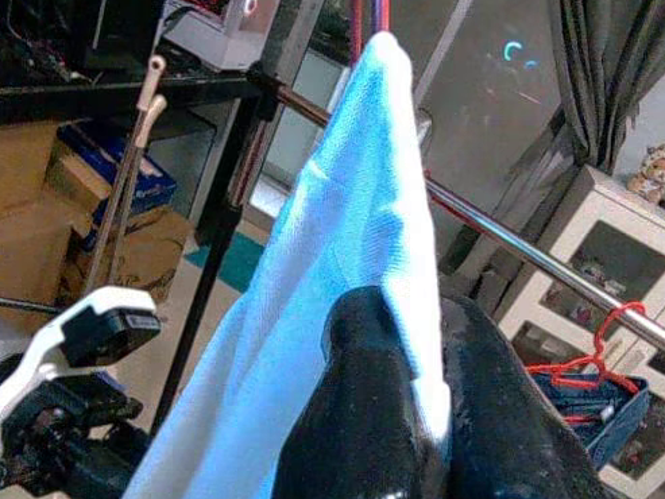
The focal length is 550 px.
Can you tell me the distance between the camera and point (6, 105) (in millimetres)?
961

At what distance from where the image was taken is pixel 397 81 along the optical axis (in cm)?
10.3

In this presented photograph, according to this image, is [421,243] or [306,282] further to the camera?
[306,282]

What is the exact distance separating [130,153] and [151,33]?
28.4 centimetres

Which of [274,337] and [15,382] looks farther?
[15,382]

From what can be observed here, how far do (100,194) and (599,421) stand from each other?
1.031 metres

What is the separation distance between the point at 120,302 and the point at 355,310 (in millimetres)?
302

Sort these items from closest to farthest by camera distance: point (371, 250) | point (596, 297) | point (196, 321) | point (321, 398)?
point (321, 398)
point (371, 250)
point (596, 297)
point (196, 321)

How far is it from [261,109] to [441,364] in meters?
0.790

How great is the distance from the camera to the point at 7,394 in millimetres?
326

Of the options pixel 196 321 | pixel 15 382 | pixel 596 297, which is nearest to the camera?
pixel 15 382

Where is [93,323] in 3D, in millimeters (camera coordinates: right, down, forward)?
(-145, 45, 338)

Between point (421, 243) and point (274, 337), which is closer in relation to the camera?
point (421, 243)

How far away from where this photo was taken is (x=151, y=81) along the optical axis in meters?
1.005

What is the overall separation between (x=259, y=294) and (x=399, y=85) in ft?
0.206

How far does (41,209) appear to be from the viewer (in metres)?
1.149

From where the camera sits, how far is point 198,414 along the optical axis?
15.8 cm

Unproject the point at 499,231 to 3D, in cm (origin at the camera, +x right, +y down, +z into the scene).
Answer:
(19.9, -2.2, 64.1)

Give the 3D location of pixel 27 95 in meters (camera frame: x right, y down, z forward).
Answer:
(-0.528, -0.267, 0.982)

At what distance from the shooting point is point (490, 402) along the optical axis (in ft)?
0.203

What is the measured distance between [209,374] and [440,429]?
0.346ft

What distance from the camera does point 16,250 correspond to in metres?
1.070

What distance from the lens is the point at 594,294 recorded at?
1.976ft
